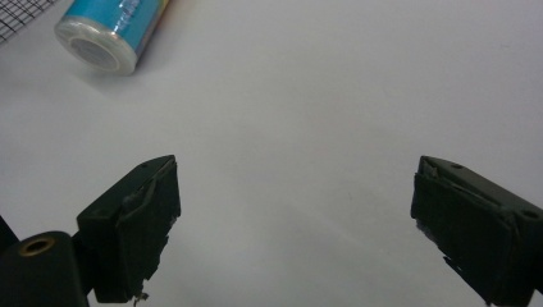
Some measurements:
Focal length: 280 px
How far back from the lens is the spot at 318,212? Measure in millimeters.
175 millimeters
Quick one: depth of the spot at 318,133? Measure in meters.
0.198 meters
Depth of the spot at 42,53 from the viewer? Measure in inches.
11.1 inches
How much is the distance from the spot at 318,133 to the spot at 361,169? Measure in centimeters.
3.9 centimeters
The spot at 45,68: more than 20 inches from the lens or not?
no
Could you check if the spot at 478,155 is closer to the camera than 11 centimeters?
no
